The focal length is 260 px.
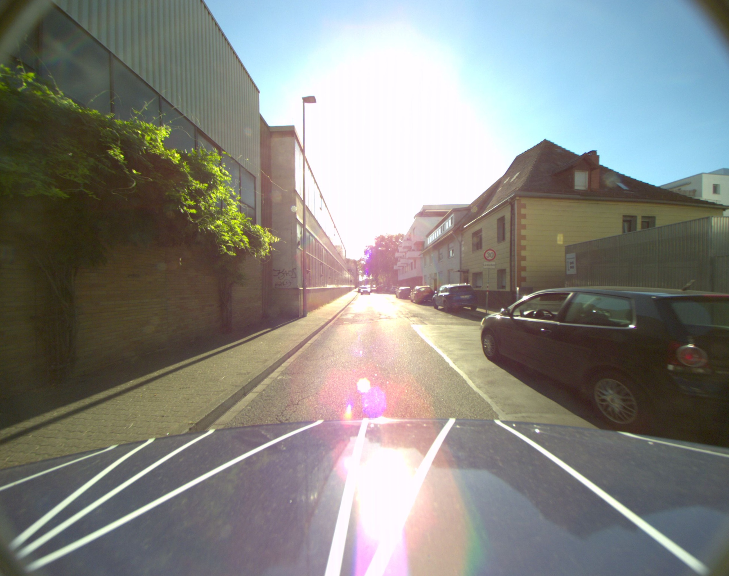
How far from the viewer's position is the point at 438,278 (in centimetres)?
2966

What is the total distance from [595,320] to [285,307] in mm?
10631

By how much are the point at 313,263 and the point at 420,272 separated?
102ft

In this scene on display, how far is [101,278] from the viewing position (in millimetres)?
4353

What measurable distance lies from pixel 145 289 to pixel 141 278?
0.23 meters

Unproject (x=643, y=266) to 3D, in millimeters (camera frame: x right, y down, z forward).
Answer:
(7898, -691, 7295)

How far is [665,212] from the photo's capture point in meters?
14.8

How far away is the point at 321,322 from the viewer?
11511 millimetres

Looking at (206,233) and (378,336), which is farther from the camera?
(378,336)

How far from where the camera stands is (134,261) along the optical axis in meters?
4.92

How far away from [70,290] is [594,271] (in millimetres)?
13403

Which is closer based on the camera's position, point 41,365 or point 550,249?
point 41,365

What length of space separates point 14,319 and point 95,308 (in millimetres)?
946

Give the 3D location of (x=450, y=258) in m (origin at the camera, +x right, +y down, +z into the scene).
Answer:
(8.15, -3.14, 24.60)

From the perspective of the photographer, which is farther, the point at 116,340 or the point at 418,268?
the point at 418,268

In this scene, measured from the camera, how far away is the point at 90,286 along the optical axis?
417 centimetres

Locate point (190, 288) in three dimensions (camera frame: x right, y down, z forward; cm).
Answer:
(-436, -5, 638)

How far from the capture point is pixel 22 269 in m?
3.37

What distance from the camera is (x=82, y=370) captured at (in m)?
4.03

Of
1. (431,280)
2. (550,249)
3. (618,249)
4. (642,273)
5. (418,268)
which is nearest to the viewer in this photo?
(642,273)

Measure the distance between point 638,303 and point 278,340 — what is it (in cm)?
731

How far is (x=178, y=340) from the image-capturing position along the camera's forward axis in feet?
19.6

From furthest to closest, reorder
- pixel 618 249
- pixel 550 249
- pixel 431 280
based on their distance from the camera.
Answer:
pixel 431 280 > pixel 550 249 > pixel 618 249
